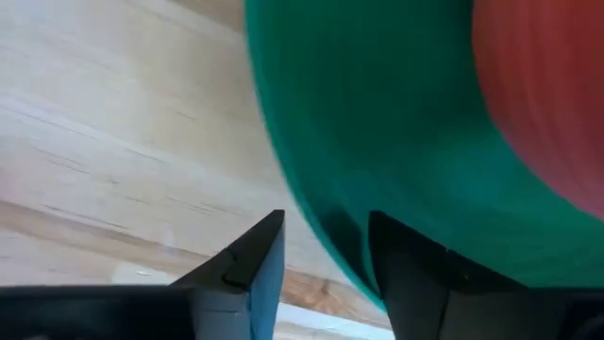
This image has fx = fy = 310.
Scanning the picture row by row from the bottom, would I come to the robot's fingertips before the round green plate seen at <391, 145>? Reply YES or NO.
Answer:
YES
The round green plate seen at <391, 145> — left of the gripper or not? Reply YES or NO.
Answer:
NO
